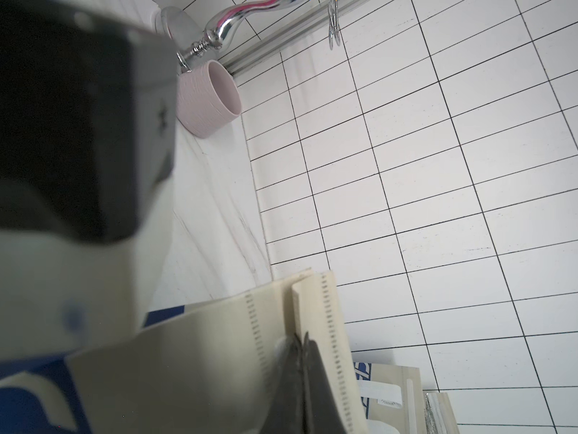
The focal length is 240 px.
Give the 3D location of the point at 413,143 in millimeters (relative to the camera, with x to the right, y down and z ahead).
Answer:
(266, -147, 500)

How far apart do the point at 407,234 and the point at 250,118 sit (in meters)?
0.484

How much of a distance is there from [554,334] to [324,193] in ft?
1.560

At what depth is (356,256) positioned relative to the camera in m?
0.533

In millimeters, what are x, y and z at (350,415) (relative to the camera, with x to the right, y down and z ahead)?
(24, 70, 90)

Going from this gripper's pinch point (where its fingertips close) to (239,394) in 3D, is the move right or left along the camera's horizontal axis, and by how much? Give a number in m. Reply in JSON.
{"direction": "left", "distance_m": 0.024}

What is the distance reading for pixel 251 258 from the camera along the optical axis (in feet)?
1.710

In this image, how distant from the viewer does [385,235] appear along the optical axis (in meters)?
0.511

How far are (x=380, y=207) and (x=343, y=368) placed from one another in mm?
467

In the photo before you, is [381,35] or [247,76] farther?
[247,76]

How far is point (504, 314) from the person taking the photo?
1.371 ft

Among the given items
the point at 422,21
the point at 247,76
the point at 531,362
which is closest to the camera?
the point at 531,362

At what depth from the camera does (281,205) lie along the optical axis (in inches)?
24.12

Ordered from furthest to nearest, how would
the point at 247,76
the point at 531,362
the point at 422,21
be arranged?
the point at 247,76
the point at 422,21
the point at 531,362

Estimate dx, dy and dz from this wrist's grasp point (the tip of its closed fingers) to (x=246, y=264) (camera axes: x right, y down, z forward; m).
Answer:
(-0.091, 0.040, 0.409)

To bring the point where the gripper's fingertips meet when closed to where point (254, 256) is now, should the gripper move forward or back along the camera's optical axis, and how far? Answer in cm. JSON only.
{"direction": "forward", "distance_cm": 44.2}

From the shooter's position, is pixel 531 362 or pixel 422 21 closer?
pixel 531 362

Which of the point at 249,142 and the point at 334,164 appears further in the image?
the point at 249,142

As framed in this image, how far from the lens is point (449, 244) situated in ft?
1.509

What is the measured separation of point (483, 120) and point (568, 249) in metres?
0.256

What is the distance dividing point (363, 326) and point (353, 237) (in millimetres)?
181

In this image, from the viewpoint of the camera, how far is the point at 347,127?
559 millimetres

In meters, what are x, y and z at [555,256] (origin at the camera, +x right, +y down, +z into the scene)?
(0.464, 0.064, 0.394)

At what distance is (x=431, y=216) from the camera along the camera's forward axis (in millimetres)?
477

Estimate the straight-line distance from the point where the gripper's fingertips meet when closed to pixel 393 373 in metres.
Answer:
0.425

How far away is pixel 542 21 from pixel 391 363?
0.678 m

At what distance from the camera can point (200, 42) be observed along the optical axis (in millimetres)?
469
